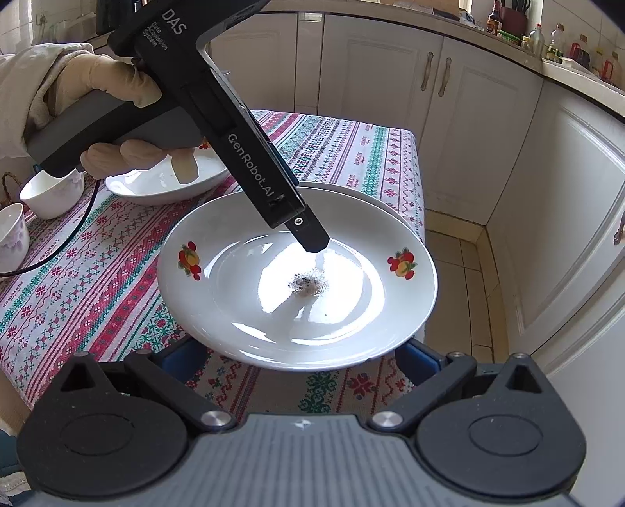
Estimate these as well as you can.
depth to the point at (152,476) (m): 0.037
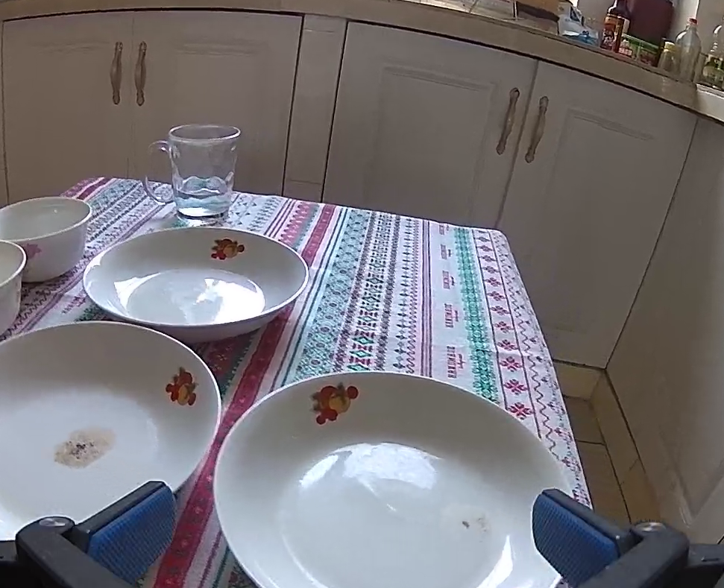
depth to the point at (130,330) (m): 0.344
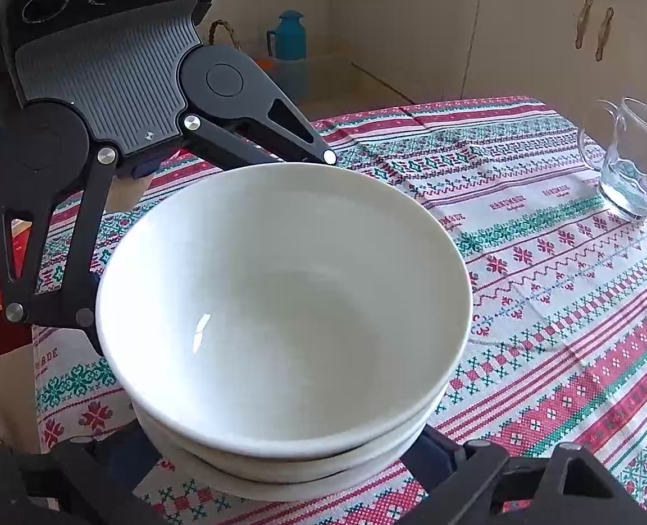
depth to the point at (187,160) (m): 0.335
